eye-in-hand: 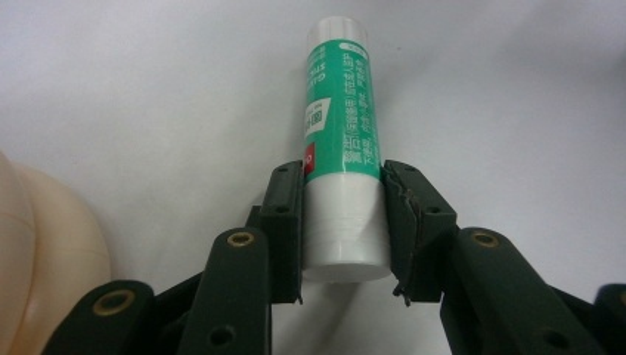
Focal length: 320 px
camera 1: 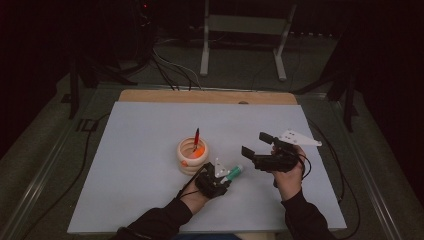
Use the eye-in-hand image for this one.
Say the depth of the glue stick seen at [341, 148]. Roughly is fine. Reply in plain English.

I'd say 8 cm.

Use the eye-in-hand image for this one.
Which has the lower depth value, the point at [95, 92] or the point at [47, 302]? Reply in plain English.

The point at [47, 302] is closest.

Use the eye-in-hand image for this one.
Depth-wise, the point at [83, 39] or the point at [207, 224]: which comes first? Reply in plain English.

The point at [207, 224] is in front.

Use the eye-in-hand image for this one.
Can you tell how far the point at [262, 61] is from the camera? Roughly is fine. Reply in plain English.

Approximately 16 cm.

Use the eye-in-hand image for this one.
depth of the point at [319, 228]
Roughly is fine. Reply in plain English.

It's roughly 8 cm from the lens.

